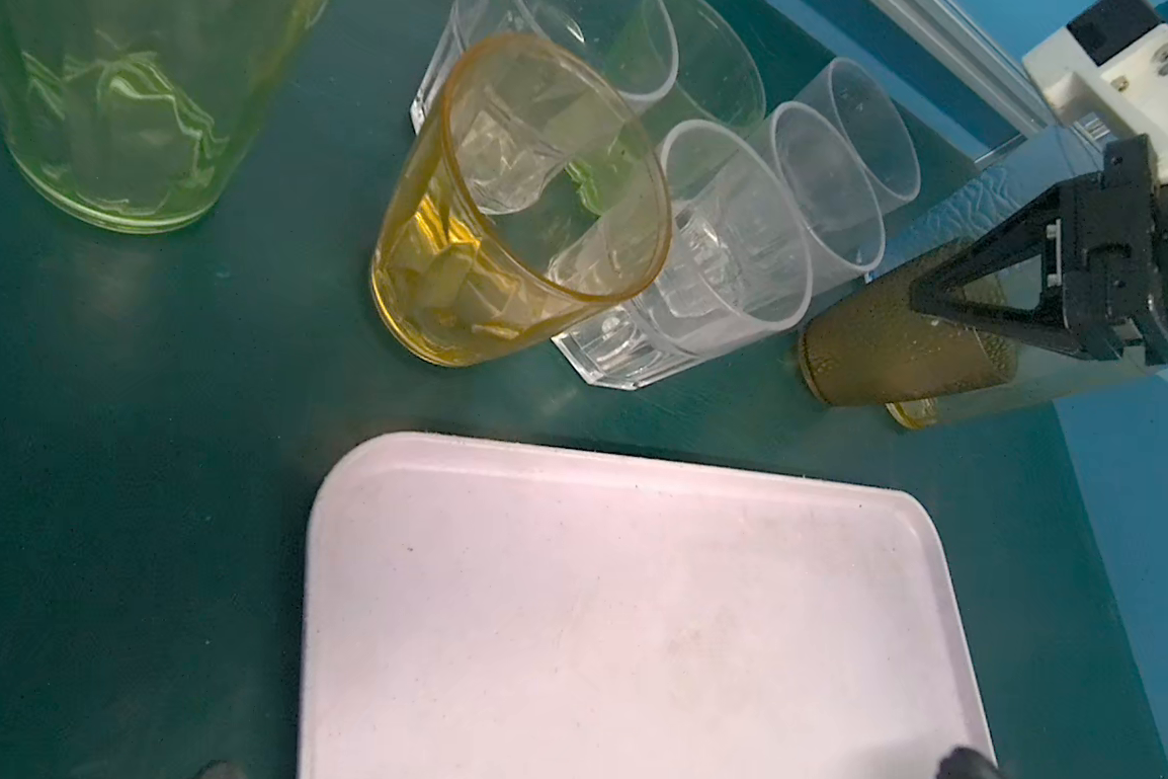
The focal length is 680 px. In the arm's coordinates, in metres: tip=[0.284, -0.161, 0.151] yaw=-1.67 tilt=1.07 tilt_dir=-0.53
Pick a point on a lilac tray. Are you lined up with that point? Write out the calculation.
Lilac tray: pixel (630, 616)
Spot straight below the gripper: (299, 741)
Error right in the picture ~ 0.123 m
Error up in the picture ~ 0.040 m
Picture right, in the arm's axes = (cos(yaw), sin(yaw)) = (cos(-1.67), sin(-1.67)) = (-0.099, -0.995)
Picture up, in the arm's axes = (-sin(yaw), cos(yaw)) = (0.995, -0.099)
Move = error right * picture right + error up * picture up = 0.123 * (-0.099, -0.995) + 0.040 * (0.995, -0.099) = (0.028, -0.126) m
Goal = tip + move = (0.284, -0.161) + (0.028, -0.126) = (0.312, -0.287) m
Length of the move = sqrt(0.028**2 + (-0.126)**2) = 0.129 m
Lined up (within 0.02 m)? 0.129 >= 0.02, so no
